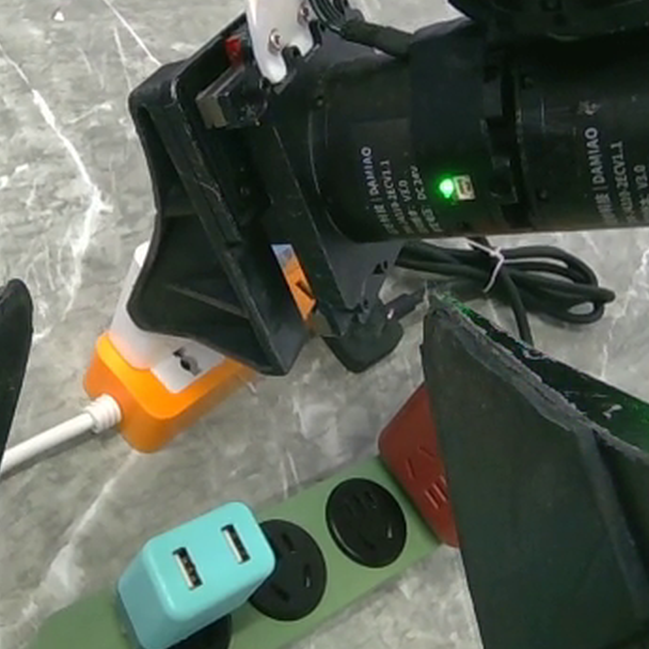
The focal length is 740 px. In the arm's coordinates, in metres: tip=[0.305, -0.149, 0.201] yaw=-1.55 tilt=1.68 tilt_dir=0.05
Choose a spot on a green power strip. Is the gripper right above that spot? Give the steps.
Green power strip: pixel (81, 634)
Going straight down, the gripper lands at: (69, 610)
Error right in the image ≈ 0.003 m
Error up in the image ≈ -0.017 m
Image right, in the arm's axes = (cos(yaw), sin(yaw)) = (cos(-1.55), sin(-1.55)) = (0.021, -1.000)
Image up, in the arm's axes = (-sin(yaw), cos(yaw)) = (1.000, 0.021)
Move = error right × image right + error up × image up = 0.003 × (0.021, -1.000) + (-0.017) × (1.000, 0.021) = (-0.017, -0.003) m
Target = tip + move = (0.305, -0.149) + (-0.017, -0.003) = (0.288, -0.152) m
Length of the move = √((-0.017)² + (-0.003)²) = 0.017 m
Lined up (within 0.02 m)? 0.017 < 0.02, so yes
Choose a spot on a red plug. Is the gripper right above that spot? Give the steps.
Red plug: pixel (409, 443)
Going straight down, the gripper lands at: (69, 610)
Error right in the image ≈ 0.119 m
Error up in the image ≈ 0.061 m
Image right, in the arm's axes = (cos(yaw), sin(yaw)) = (cos(-1.55), sin(-1.55)) = (0.021, -1.000)
Image up, in the arm's axes = (-sin(yaw), cos(yaw)) = (1.000, 0.021)
Move = error right × image right + error up × image up = 0.119 × (0.021, -1.000) + 0.061 × (1.000, 0.021) = (0.063, -0.118) m
Target = tip + move = (0.305, -0.149) + (0.063, -0.118) = (0.368, -0.267) m
Length of the move = √(0.063² + (-0.118)²) = 0.134 m
Lined up (within 0.02 m)? 0.134 ≥ 0.02, so no
